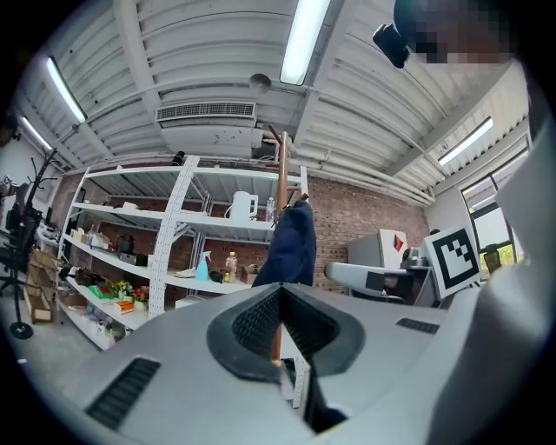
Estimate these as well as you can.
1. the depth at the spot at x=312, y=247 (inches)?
10.8
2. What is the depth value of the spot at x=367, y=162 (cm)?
196.8
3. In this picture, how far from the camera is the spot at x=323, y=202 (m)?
1.820
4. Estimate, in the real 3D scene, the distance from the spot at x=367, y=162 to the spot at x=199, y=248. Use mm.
2850
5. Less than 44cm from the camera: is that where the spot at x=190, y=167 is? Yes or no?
No.
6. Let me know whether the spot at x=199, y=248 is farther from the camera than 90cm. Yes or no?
Yes.
